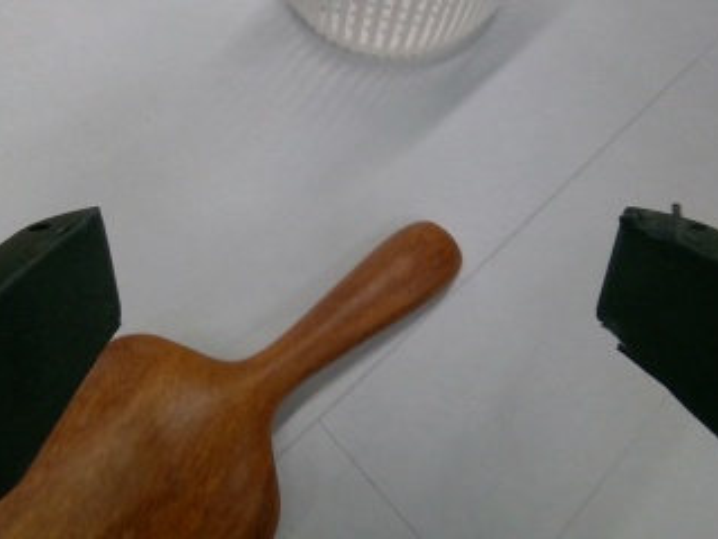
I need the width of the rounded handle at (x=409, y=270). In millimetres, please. approx. 21 mm
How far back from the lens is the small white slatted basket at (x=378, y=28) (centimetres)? approx. 21.5 cm
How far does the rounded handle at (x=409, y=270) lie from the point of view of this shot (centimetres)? approx. 18.7 cm
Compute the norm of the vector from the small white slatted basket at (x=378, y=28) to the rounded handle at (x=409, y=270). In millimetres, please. approx. 111 mm
